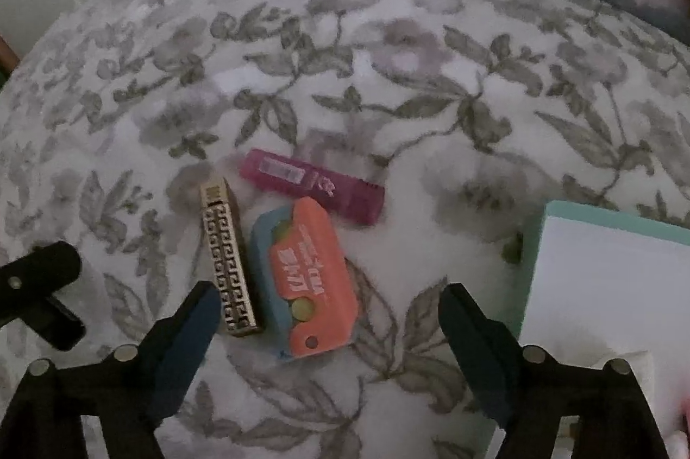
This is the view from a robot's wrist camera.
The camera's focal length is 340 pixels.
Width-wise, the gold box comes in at 17 millimeters.
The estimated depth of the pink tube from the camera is 169 millimeters.
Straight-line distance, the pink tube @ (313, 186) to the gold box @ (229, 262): 56 millimeters.
